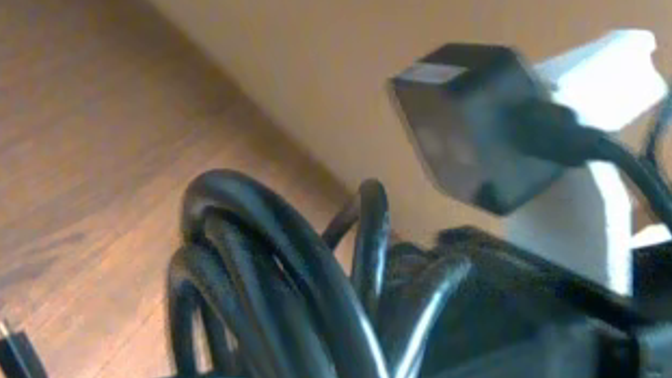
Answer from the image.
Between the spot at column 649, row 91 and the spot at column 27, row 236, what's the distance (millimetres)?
approx 441 mm
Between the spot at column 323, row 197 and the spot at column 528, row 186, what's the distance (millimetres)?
approx 644 mm
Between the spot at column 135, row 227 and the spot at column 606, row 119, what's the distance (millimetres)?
approx 465 mm
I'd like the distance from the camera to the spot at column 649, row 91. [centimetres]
It's roughly 18 cm from the lens.
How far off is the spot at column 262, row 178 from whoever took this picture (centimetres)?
Its depth is about 76 cm.
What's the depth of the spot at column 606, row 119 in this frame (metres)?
0.18 m from the camera.
